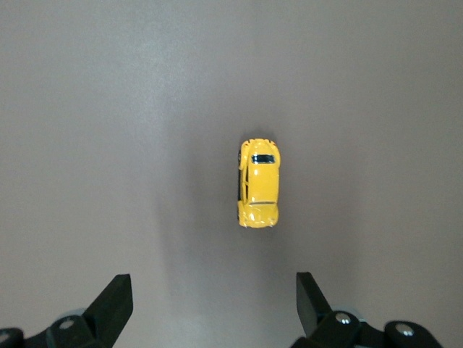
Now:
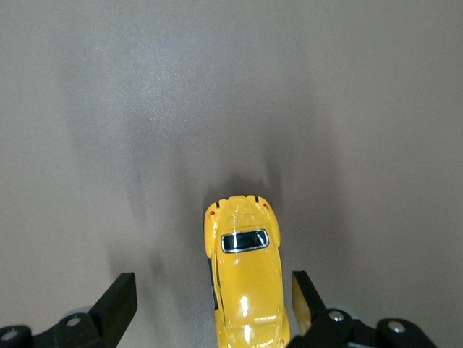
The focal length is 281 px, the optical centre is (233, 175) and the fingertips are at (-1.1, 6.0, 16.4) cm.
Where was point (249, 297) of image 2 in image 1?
[262, 187]
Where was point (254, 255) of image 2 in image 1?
[267, 166]
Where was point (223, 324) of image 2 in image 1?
[246, 203]
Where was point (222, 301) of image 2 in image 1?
[247, 189]
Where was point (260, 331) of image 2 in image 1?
[264, 210]
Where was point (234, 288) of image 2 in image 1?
[255, 181]
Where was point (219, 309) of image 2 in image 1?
[243, 196]
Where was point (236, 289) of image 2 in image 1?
[256, 182]
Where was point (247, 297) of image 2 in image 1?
[261, 187]
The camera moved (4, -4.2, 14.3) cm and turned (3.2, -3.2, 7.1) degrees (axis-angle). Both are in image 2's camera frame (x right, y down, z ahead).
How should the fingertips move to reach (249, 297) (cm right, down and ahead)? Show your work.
Same point in image 1: (262, 187)
Lens distortion: small
With the camera's turn undone = (262, 187) rotated by (-3.2, 3.2, -7.1) degrees = (280, 198)
Shift in y = 198 − 297 = -99 px
Pixels from centre = 198 − 175 = 23 px
Depth = (focal length × move down − pixels from centre × move ahead) ÷ shift = (281 × (-4.2) − 23 × 14.3) ÷ (-99) = (-1180.2 − 328.9) ÷ (-99) = -1509.1 ÷ (-99) = 15.2 cm
Right of the camera = (x − centre x) × depth ÷ focal length = (249 − 233) × 15.2 ÷ 281 = 0.9 cm
Down from the camera = (y − centre y) × depth ÷ focal length = (297 − 175) × 15.2 ÷ 281 = 6.6 cm
From the fingertips = (right, down, depth) − fingertips = (0.9, 6.6, 15.2) − (-1.1, 6.0, 16.4) = (2.0, 0.6, -1.2) cm
If I closed now, would that point be between the fingertips? yes
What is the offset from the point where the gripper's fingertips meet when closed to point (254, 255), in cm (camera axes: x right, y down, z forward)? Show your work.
Same point in image 1: (267, 166)
Lens distortion: small
With the camera's turn undone = (267, 166) rotated by (-3.2, 3.2, -7.1) degrees = (283, 177)
Shift in y = 177 − 255 = -78 px
Pixels from centre = 177 − 175 = 2 px
Depth = (focal length × move down − pixels from centre × move ahead) ÷ shift = (281 × (-4.2) − 2 × 14.3) ÷ (-78) = (-1180.2 − 28.6) ÷ (-78) = -1208.8 ÷ (-78) = 15.5 cm
Right of the camera = (x − centre x) × depth ÷ focal length = (254 − 233) × 15.5 ÷ 281 = 1.2 cm
Down from the camera = (y − centre y) × depth ÷ focal length = (255 − 175) × 15.5 ÷ 281 = 4.4 cm
From the fingertips = (right, down, depth) − fingertips = (1.2, 4.4, 15.5) − (-1.1, 6.0, 16.4) = (2.3, -1.6, -0.9) cm
If I closed now, would that point be between the fingertips? maybe
